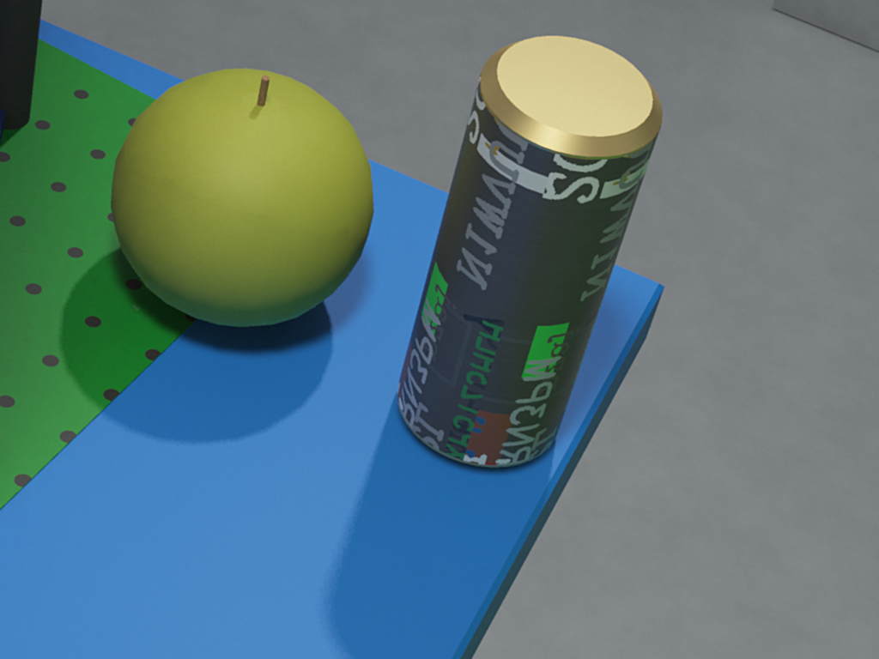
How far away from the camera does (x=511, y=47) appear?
2.239 ft

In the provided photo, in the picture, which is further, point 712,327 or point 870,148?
point 870,148

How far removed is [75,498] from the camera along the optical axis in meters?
0.706

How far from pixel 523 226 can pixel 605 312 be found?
0.464 feet

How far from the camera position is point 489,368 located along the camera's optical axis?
2.347ft

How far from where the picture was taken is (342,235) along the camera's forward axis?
737mm

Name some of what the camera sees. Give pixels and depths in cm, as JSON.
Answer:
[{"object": "can", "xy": [526, 247], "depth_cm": 68.2}]

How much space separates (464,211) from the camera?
69.0cm

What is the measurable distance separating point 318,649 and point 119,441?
9.5 centimetres

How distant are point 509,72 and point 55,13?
1.726 m

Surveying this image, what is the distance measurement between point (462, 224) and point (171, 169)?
0.094 meters

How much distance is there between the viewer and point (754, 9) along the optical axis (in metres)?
2.588

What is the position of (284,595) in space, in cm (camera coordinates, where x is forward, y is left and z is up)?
(69.5, 4.5, -7.7)

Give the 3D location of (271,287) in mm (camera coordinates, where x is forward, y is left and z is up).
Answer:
(732, 51, 13)

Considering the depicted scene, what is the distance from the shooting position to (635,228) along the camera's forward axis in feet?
7.466

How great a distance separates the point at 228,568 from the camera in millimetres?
698

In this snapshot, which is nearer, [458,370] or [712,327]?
[458,370]

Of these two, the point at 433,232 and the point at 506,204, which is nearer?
the point at 506,204
